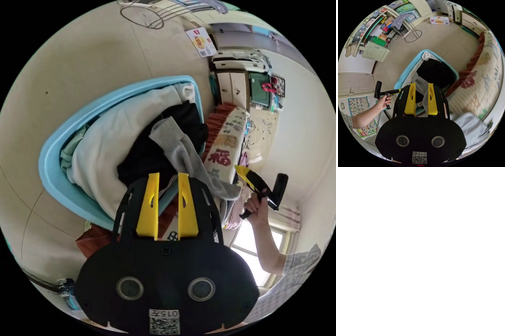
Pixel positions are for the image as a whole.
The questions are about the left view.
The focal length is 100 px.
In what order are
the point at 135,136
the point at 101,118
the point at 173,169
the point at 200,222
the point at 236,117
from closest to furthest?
the point at 200,222
the point at 101,118
the point at 135,136
the point at 173,169
the point at 236,117

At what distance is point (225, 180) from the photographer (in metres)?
0.357

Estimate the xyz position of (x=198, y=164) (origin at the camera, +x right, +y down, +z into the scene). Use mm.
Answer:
(82, -9, 260)

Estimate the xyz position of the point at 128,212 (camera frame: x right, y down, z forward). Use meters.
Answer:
(-0.032, 0.035, 0.071)

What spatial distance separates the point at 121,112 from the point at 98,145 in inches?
3.01

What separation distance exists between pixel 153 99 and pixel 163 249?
255mm

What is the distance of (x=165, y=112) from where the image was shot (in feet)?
0.722

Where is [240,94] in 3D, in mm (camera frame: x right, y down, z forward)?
(699, -729, 666)

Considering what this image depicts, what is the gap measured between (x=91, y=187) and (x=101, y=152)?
68 millimetres

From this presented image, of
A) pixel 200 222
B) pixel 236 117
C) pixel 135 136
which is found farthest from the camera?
pixel 236 117

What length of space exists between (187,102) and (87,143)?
260 millimetres

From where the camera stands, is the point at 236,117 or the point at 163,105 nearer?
the point at 163,105

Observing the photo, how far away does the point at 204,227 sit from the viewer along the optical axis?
6.1 centimetres

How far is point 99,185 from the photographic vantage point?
0.165 meters

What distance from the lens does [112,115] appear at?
6.16 inches

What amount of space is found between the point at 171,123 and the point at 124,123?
9.5 cm

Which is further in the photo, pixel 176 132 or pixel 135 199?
pixel 176 132

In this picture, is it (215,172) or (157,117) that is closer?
(157,117)

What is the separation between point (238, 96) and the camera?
27.15 inches

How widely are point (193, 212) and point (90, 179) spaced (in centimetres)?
18.0

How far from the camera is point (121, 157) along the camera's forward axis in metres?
0.188

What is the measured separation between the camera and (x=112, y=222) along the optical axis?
0.172 m

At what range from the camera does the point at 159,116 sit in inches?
8.45
